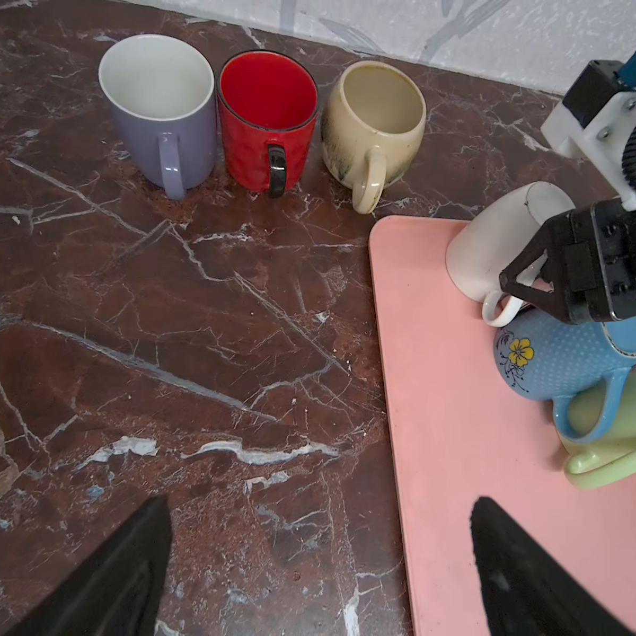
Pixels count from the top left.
How far is the fingertip position from the pink tray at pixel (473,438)? Measure in inches. Digits only. 11.1
Along the gripper's pointing direction, would the blue mug at pixel (555,359) lie beyond a 10 inches advance? Nope.
Find the depth of the white mug at pixel (484,248). Measure in inches. Digits only. 13.3
For the next grasp on the white mug at pixel (484,248), shift left or shift right? right
What's the left-right separation from the fingertips to the blue mug at pixel (555,359)? Measure in inches. Digits only. Count left as positive. -7.8
